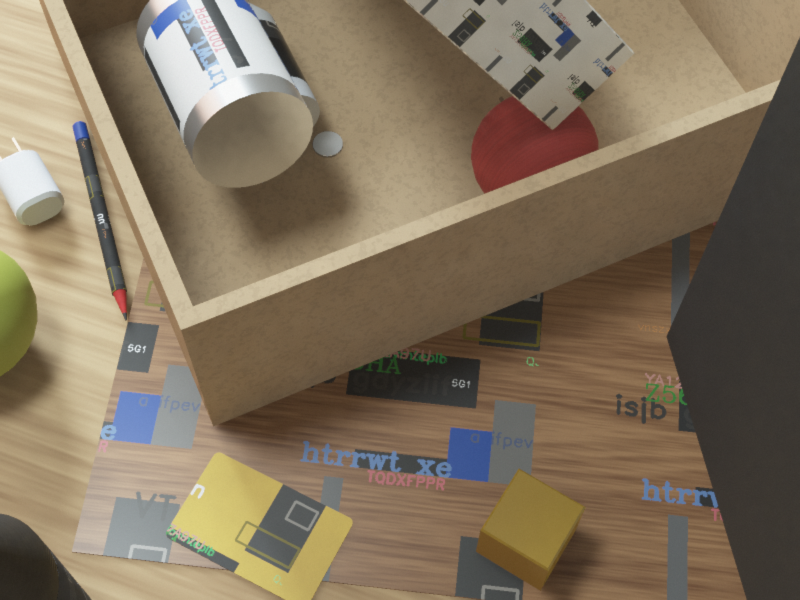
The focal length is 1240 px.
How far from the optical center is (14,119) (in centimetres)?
78.6

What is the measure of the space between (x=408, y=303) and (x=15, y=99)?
0.31m

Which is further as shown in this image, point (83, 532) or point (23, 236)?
point (23, 236)

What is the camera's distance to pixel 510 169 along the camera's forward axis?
0.70 metres

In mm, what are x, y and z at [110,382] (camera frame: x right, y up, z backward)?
(-164, -47, -701)

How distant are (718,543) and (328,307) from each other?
0.24 metres

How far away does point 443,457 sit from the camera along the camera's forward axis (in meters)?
0.68

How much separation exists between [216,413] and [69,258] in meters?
0.14

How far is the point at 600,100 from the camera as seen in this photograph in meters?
0.79

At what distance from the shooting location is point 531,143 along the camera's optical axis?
689 mm

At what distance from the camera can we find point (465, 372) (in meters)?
0.70

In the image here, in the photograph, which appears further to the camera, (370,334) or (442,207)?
(442,207)

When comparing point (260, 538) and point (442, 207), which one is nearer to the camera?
point (260, 538)

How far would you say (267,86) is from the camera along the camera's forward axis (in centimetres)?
64.9

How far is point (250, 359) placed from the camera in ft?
2.10

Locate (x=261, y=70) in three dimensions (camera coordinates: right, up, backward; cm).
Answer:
(-7.3, 12.1, -65.6)

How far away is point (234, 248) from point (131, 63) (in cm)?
15.7

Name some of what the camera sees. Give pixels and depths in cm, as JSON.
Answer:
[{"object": "coin", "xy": [327, 144], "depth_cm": 77.1}, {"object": "charger", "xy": [29, 187], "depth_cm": 73.2}]
